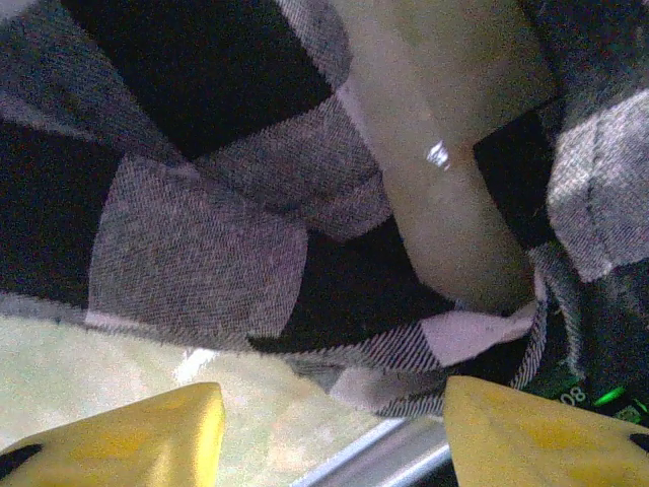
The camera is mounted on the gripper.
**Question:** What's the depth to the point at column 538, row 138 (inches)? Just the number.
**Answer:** 3.6

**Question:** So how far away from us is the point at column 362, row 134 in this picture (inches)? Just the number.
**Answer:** 3.9

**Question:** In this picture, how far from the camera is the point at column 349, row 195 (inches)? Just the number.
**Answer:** 4.1

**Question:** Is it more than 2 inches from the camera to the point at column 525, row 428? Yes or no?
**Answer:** yes

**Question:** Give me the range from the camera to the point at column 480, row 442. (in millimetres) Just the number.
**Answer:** 73

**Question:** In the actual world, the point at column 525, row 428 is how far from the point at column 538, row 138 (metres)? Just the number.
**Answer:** 0.063

